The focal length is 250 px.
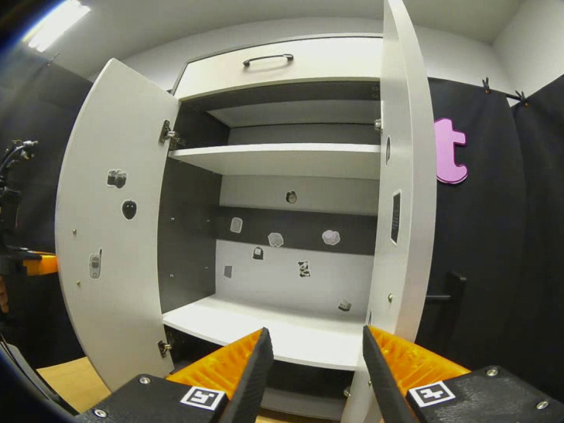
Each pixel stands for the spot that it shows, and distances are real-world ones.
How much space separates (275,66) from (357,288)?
0.653 m

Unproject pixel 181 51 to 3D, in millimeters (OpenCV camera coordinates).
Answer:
(-957, -1601, 1632)

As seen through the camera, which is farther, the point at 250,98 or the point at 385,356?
the point at 250,98

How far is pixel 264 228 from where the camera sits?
0.708m

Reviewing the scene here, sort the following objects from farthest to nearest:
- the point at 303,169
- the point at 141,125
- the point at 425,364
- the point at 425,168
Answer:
the point at 303,169 > the point at 141,125 > the point at 425,168 > the point at 425,364

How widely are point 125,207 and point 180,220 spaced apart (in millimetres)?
180

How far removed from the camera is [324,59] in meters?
0.403

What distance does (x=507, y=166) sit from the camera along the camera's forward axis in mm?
629

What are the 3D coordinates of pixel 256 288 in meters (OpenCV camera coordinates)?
(-0.082, 0.262, 0.715)

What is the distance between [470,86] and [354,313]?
1131 millimetres

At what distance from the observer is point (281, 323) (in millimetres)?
575

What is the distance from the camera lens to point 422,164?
11.6 centimetres

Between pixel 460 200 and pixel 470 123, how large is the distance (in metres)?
0.371

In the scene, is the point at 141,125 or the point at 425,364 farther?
the point at 141,125

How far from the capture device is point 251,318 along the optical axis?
1.917 ft

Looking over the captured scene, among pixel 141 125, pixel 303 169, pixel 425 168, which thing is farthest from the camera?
pixel 303 169

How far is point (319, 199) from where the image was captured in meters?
0.657

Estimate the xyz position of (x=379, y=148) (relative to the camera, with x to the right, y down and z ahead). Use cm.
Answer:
(16.1, -12.1, 37.9)

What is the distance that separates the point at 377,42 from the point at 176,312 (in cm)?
86.7

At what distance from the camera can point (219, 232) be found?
2.461ft

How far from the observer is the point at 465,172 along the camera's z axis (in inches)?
27.53

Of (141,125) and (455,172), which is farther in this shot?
(455,172)

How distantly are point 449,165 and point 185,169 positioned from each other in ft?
2.801
